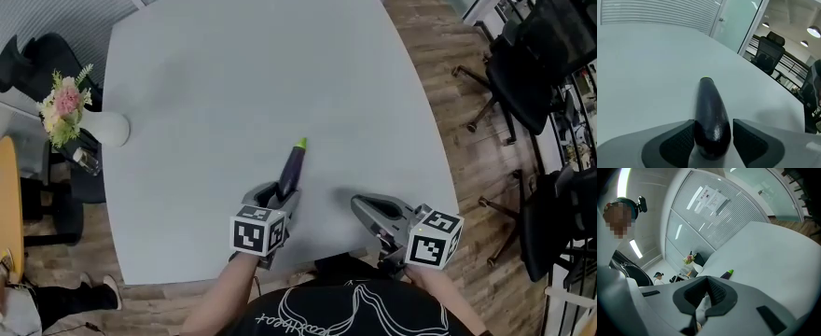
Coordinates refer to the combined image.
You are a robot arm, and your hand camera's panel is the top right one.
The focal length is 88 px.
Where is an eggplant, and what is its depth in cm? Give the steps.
Pixel: (709, 110)
Endpoints: (694, 118), (728, 118)
Size in pixels = 728 - 694 = 34 px
Actual size ~ 4.1 cm
Distance = focal length * actual size / size in pixels = 88 * 4.1 / 34 = 10.6 cm
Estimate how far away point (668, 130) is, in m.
0.063
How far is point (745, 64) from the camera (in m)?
0.436
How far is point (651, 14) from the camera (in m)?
0.517
